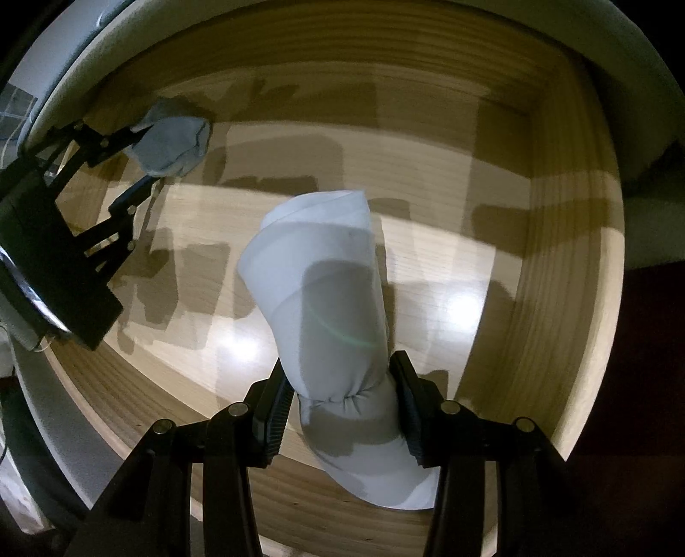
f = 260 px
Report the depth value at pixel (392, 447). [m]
0.089
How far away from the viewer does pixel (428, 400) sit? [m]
0.085
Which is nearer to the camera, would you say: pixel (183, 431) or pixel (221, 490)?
pixel (221, 490)
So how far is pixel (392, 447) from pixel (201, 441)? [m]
0.071
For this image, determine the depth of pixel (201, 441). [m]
0.066
